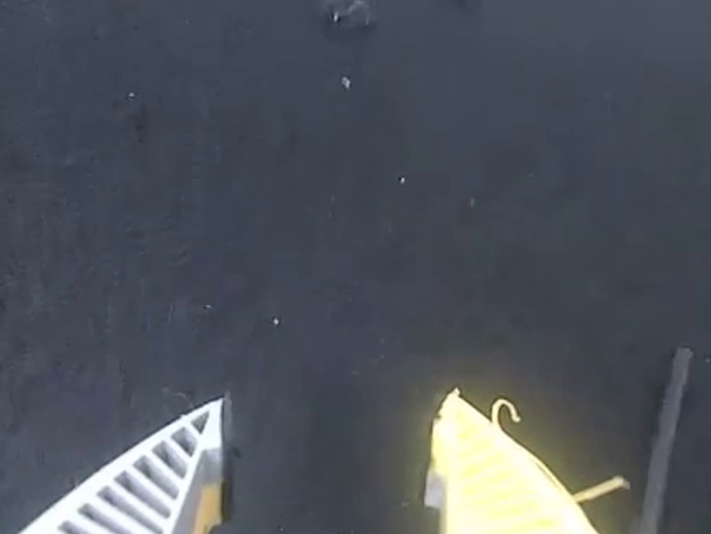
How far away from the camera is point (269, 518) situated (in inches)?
7.18

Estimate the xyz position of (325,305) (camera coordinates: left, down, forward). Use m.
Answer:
(0.009, 0.011, 0.217)

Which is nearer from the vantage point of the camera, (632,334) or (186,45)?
(632,334)

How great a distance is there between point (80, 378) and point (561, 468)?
0.422 ft

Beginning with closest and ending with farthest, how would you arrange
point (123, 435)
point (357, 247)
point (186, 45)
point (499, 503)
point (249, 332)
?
point (499, 503) → point (123, 435) → point (249, 332) → point (357, 247) → point (186, 45)

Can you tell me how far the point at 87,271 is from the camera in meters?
0.21

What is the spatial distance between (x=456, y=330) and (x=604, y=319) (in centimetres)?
4.6

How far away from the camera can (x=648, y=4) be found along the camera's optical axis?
12.41 inches

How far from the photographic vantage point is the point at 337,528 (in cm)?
18.4

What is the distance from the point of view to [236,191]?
9.24 inches

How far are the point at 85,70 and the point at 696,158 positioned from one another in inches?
8.34

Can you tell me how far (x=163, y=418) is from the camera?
19.1cm

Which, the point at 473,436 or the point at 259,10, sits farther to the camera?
the point at 259,10

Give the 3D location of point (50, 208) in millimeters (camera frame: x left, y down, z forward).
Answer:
(91, -18, 221)

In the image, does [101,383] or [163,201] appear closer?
[101,383]

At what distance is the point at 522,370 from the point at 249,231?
9.0cm

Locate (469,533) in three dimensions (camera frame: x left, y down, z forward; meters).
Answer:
(-0.014, 0.033, 0.094)

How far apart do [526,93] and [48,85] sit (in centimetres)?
16.5

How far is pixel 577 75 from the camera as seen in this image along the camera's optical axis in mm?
287

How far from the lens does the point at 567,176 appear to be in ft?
0.85

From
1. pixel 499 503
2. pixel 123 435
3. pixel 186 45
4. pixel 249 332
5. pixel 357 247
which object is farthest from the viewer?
pixel 186 45

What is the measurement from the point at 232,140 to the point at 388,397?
10.0 centimetres

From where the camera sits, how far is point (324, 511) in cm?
18.5
